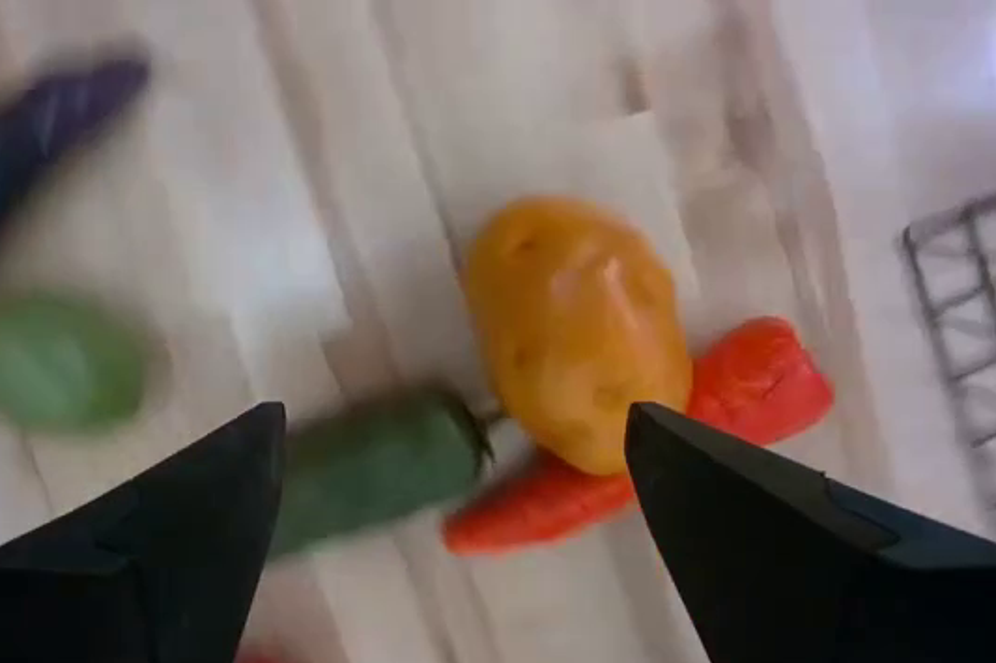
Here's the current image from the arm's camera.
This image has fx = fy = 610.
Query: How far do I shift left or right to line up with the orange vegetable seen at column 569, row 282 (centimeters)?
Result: Right by 3.5 cm.
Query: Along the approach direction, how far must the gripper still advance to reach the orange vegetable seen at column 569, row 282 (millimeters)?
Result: 78 mm.
